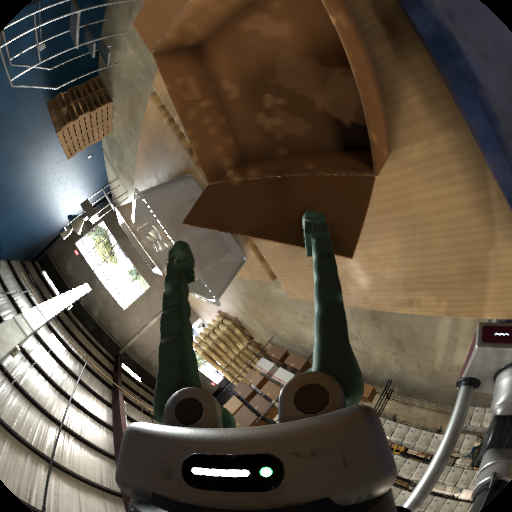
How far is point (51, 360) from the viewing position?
12.951ft

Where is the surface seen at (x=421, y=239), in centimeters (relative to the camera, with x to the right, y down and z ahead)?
(25.9, -2.6, 24.7)

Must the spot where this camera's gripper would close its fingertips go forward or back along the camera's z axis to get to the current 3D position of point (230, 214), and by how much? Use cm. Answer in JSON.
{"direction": "forward", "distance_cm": 9.2}

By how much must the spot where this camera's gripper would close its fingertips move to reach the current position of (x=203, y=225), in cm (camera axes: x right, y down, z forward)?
(-6.9, -2.9, 12.0)

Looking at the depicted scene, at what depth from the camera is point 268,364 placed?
3.87 metres

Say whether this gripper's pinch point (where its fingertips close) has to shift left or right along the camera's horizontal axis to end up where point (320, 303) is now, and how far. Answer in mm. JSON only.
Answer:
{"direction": "right", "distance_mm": 34}

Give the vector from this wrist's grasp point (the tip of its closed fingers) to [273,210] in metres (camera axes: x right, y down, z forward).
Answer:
(0.027, -0.034, 0.046)

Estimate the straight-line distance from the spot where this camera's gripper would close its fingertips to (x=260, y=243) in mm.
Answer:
402

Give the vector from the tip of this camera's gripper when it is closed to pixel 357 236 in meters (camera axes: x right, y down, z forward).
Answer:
(0.088, 0.000, -0.025)

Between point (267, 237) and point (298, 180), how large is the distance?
0.08 m

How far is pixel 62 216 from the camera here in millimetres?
6484

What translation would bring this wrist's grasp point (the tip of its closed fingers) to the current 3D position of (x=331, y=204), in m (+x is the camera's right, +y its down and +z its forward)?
(0.078, -0.032, 0.005)

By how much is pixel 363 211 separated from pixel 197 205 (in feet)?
0.90

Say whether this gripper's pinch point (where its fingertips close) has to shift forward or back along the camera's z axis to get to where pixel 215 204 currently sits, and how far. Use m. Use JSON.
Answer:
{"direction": "forward", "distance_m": 0.131}

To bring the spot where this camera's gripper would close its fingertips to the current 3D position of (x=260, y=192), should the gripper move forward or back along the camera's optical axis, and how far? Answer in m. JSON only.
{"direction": "forward", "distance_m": 0.078}

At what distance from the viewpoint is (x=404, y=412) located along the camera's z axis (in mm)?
2622

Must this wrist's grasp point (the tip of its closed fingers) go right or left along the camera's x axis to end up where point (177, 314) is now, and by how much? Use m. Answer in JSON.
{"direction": "left", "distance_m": 0.029}

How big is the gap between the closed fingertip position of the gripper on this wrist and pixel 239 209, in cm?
9.7

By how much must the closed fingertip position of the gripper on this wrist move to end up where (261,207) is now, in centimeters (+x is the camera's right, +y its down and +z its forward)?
(1.5, -4.1, 6.1)
